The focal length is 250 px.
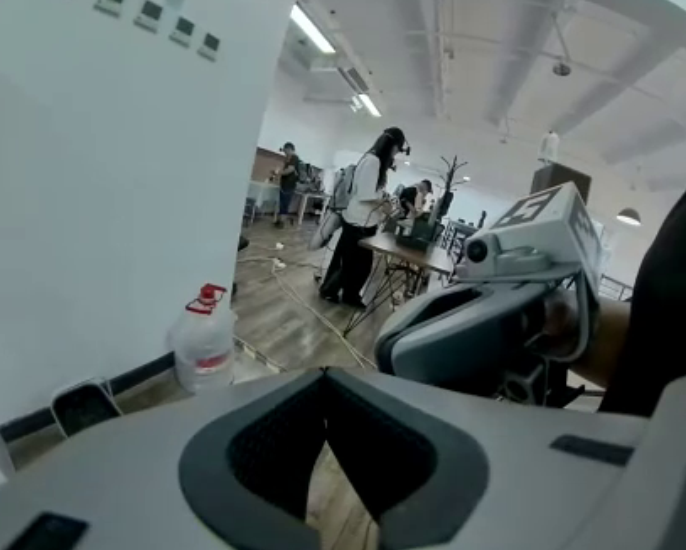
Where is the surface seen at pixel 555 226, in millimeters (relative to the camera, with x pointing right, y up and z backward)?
(130, 26, -131)

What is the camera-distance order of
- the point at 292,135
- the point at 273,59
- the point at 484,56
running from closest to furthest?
1. the point at 273,59
2. the point at 484,56
3. the point at 292,135

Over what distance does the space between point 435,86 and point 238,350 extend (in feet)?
17.470

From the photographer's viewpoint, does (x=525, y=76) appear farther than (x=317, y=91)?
No

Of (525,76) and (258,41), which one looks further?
(525,76)

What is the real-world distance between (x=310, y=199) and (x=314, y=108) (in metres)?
2.029

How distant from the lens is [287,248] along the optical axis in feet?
11.723

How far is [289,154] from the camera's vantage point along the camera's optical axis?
14.081ft

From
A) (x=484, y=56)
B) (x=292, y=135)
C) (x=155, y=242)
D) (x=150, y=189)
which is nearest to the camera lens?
(x=150, y=189)

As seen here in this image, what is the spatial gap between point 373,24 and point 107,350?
4.620 m

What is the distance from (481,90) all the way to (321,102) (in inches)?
128.28

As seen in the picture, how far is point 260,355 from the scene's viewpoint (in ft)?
4.807

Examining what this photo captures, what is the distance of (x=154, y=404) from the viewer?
904 millimetres

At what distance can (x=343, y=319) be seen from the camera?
217.7 centimetres

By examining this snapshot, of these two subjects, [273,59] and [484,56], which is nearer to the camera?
[273,59]

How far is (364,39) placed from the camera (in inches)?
121.54

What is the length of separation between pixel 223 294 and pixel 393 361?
3.667 feet

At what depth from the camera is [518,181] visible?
4446 mm

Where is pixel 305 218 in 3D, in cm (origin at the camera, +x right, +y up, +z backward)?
(-82.5, 126.5, -555.5)

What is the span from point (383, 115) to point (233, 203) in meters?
5.442

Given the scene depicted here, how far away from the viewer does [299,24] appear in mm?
2195

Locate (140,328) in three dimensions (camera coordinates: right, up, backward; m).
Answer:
(-0.846, -0.248, -0.891)

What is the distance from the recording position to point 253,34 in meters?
0.794
